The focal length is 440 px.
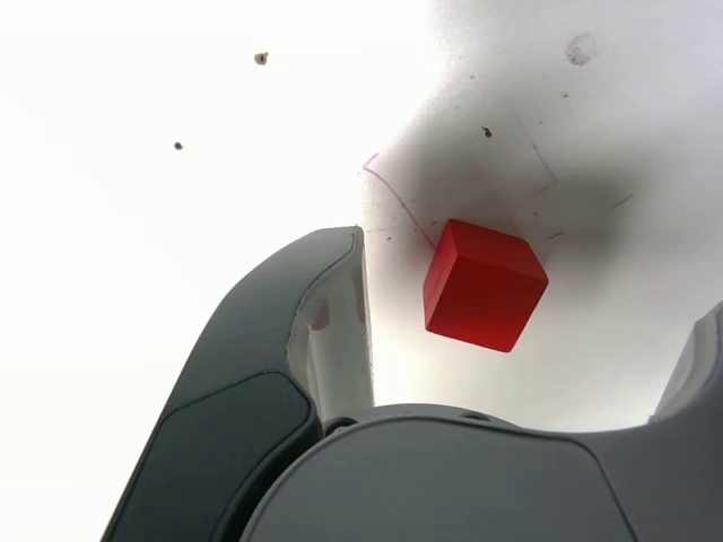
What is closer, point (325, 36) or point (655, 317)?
point (325, 36)

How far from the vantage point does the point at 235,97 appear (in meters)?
0.194

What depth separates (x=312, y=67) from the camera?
18.5 centimetres

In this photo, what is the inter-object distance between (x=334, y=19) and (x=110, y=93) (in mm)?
108

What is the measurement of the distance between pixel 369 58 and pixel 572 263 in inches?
5.33

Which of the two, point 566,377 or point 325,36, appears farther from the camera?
point 566,377

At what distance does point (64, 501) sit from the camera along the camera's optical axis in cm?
36.4

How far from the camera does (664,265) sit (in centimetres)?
21.1

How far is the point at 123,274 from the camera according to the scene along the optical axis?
0.806 feet

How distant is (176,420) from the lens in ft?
0.230

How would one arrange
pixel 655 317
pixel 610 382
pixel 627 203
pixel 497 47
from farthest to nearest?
pixel 610 382 > pixel 655 317 > pixel 627 203 > pixel 497 47

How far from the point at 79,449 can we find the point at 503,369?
0.312 m

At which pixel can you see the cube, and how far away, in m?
(484,285), 0.182 m

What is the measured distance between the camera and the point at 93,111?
203 mm

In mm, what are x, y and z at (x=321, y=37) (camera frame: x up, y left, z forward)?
(96, 15, 179)

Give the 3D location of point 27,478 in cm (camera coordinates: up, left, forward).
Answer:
(-16.7, 26.6, 35.3)

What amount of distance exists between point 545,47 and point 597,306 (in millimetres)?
129

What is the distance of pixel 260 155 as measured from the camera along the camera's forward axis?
0.205 meters
